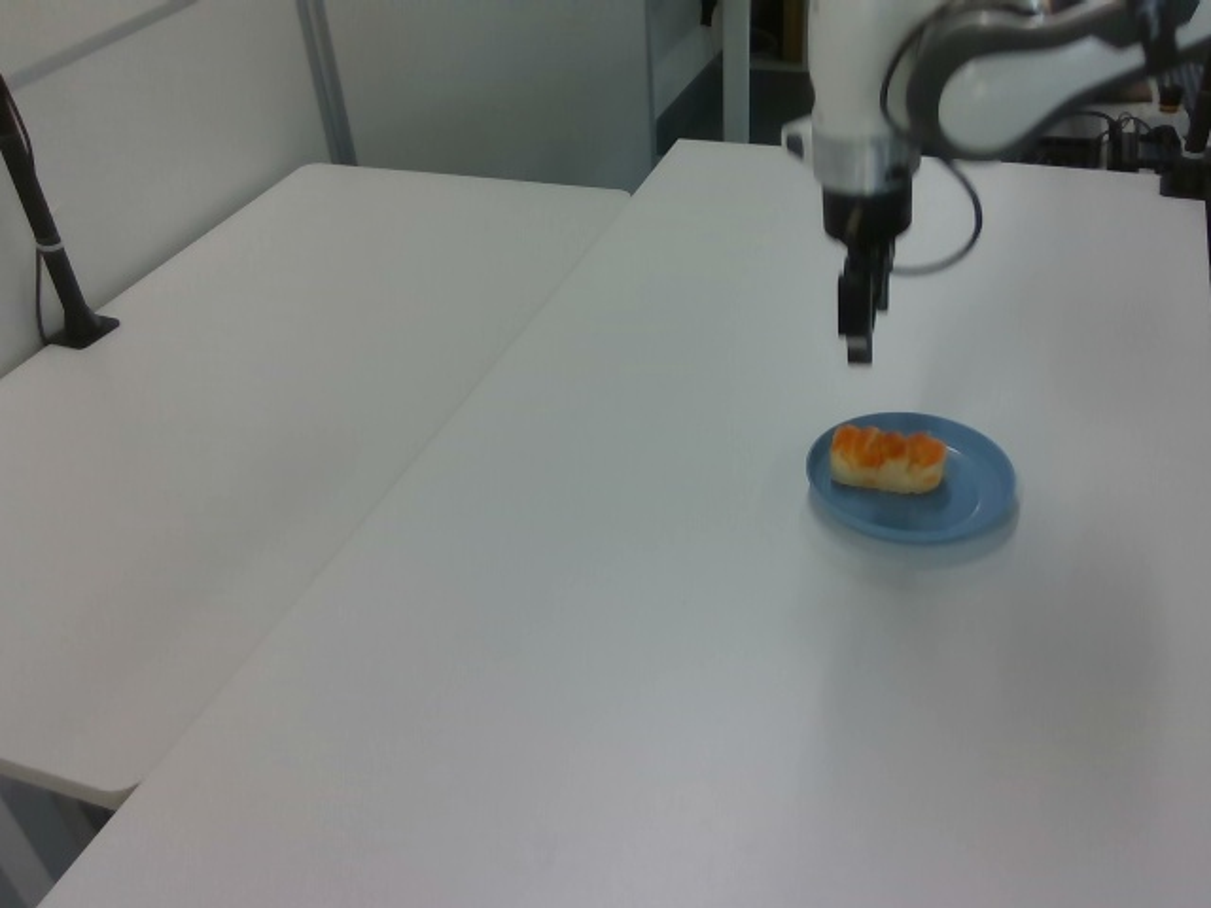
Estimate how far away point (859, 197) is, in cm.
97.8
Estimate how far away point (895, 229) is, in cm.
97.1
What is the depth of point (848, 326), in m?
1.00
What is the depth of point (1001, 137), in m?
0.80
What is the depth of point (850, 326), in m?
1.00
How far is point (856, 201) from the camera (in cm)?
96.0
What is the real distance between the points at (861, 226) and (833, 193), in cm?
3.6
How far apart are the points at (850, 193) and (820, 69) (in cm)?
11.5
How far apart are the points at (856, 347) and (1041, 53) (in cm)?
31.1
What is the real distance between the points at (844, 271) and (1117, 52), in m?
0.30
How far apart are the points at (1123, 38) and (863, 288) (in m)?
0.28
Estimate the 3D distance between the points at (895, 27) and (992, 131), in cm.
12.4
